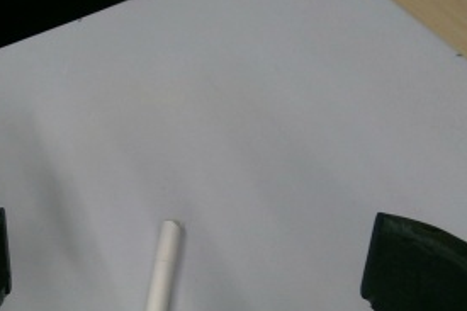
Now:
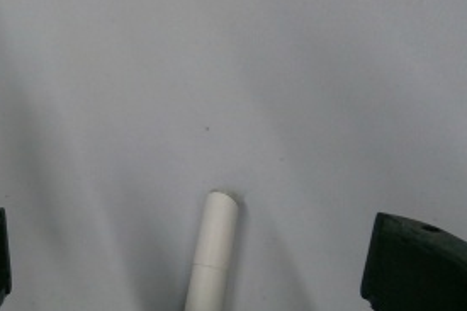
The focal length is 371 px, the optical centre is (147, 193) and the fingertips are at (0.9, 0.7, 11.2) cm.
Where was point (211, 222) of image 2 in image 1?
[165, 238]
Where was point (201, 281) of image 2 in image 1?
[159, 272]
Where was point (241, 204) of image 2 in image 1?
[183, 229]
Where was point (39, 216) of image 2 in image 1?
[60, 239]
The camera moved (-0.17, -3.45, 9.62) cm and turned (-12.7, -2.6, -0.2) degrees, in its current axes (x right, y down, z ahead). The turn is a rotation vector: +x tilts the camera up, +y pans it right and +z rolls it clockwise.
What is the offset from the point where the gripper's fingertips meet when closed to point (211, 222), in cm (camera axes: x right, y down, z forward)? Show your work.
Match in image 1: (165, 238)
Lens distortion: small
With the camera's turn undone = (165, 238) rotated by (12.7, 2.6, 0.2) degrees = (182, 156)
Parallax in y = 156 - 222 = -66 px
Pixels from centre = 156 - 193 = -37 px
Depth = (focal length × move down - pixels from centre × move ahead) / parallax = (371 × (-3.45) - (-37) × 9.62) / (-66) = (-1279.95 - (-355.94)) / (-66) = -924.01 / (-66) = 14.0 cm
Right of the camera = (x - centre x) × depth / focal length = (211 - 147) × 14.0 / 371 = 2.4 cm
Down from the camera = (y - centre y) × depth / focal length = (222 - 193) × 14.0 / 371 = 1.1 cm
From the fingertips = (right, down, depth) - fingertips = (2.4, 1.1, 14.0) - (0.9, 0.7, 11.2) = (1.5, 0.4, 2.8) cm
If I closed now, would that point be between the fingertips? no
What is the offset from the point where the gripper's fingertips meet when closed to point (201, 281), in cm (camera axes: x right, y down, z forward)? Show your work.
Match in image 1: (159, 272)
Lens distortion: small
With the camera's turn undone = (159, 272) rotated by (12.7, 2.6, 0.2) degrees = (175, 189)
Parallax in y = 189 - 281 = -92 px
Pixels from centre = 189 - 193 = -4 px
Depth = (focal length × move down - pixels from centre × move ahead) / parallax = (371 × (-3.45) - (-4) × 9.62) / (-92) = (-1279.95 - (-38.48)) / (-92) = -1241.47 / (-92) = 13.5 cm
Right of the camera = (x - centre x) × depth / focal length = (201 - 147) × 13.5 / 371 = 2.0 cm
Down from the camera = (y - centre y) × depth / focal length = (281 - 193) × 13.5 / 371 = 3.2 cm
From the fingertips = (right, down, depth) - fingertips = (2.0, 3.2, 13.5) - (0.9, 0.7, 11.2) = (1.1, 2.5, 2.3) cm
If I closed now, would that point be between the fingertips? no
